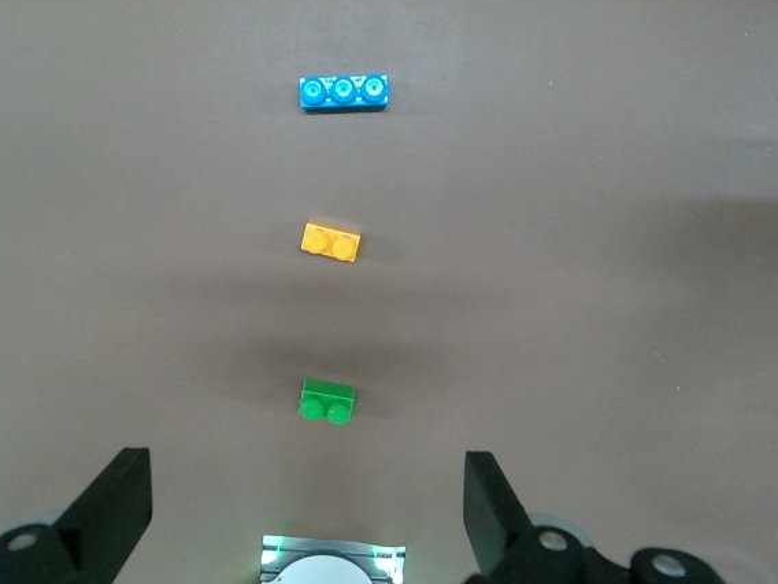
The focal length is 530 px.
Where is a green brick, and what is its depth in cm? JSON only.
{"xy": [329, 399], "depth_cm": 63.4}
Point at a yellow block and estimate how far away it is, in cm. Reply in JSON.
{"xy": [322, 240], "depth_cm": 59.7}
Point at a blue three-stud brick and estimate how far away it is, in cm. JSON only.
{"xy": [347, 91], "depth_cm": 55.8}
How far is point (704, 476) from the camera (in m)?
0.696
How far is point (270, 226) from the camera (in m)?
0.632
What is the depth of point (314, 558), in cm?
71.2
